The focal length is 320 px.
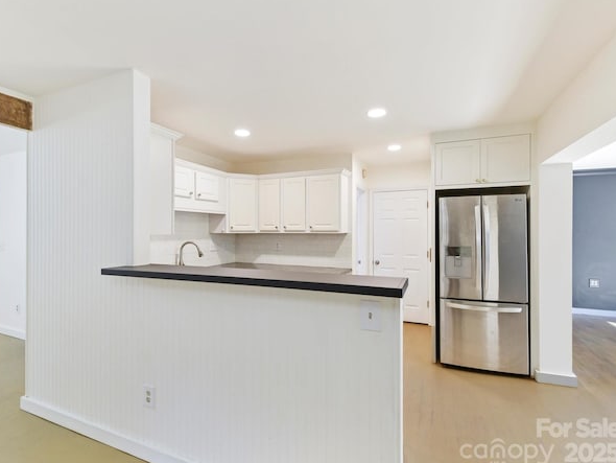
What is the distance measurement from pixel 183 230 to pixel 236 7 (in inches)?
116

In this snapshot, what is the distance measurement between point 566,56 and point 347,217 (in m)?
2.62

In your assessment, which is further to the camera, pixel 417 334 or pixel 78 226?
pixel 417 334

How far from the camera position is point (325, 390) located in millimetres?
1533

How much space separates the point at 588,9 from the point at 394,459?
224cm

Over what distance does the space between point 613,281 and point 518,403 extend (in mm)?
4417

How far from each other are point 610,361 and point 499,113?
3022 millimetres

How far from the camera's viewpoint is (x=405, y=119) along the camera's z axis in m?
2.96

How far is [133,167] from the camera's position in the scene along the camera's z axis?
2.03 meters

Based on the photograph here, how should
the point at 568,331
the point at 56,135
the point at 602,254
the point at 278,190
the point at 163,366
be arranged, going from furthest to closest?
the point at 602,254 → the point at 278,190 → the point at 568,331 → the point at 56,135 → the point at 163,366

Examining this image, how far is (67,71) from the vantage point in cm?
206

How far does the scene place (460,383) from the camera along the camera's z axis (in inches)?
117

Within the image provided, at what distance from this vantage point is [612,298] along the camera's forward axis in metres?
5.32

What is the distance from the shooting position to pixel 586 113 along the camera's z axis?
2.03 m

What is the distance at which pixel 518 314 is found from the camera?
3078 mm

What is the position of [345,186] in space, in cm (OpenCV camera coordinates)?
(48, -58, 410)

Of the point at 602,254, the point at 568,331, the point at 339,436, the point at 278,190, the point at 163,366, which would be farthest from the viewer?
the point at 602,254

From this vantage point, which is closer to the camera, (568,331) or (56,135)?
(56,135)

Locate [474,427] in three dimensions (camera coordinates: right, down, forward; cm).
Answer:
(119, 140, 227)

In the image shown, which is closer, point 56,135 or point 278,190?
point 56,135

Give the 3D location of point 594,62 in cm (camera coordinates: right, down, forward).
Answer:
(172, -102, 188)

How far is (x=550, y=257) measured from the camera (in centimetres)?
294

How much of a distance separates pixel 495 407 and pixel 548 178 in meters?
2.07
